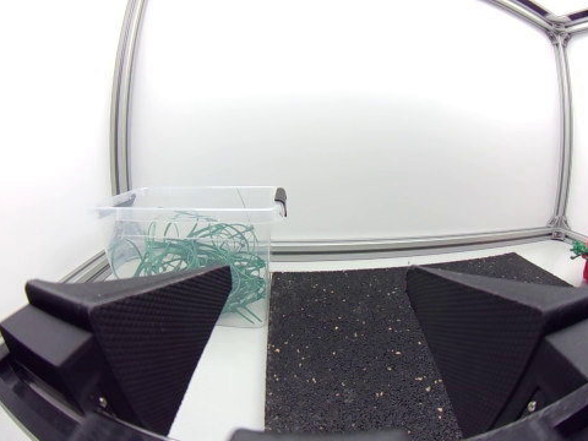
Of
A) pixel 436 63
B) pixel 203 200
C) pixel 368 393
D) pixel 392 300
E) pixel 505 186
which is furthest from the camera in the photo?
pixel 505 186

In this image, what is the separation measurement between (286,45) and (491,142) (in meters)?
0.595

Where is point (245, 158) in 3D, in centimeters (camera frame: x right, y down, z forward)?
(-10.8, -13.4, 59.5)

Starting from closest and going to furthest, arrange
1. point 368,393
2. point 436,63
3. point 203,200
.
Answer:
point 368,393 < point 203,200 < point 436,63

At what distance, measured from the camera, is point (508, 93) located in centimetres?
55.8

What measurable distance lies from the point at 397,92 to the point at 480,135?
0.886 feet

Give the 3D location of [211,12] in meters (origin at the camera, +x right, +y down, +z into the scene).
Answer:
(-0.206, -0.473, 0.493)

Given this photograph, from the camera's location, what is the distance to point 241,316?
0.367 m

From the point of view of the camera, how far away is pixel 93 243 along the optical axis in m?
0.487

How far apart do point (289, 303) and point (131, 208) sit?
0.267 meters

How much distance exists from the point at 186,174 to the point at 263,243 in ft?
1.208

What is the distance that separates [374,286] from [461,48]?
2.093 feet

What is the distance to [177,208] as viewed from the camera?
30.4 cm

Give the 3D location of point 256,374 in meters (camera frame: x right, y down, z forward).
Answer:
(-0.046, 0.177, 0.283)

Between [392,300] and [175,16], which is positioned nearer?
[392,300]

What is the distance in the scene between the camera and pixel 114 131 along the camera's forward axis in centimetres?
51.6

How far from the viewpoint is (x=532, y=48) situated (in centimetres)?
50.9

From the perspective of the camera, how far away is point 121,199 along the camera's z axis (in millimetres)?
415

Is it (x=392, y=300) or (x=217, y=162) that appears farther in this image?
(x=217, y=162)

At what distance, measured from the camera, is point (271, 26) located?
1.677ft

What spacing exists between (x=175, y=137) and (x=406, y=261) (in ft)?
1.952

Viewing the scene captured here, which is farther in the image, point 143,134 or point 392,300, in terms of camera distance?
point 143,134

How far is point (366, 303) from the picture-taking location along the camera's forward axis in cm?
41.3
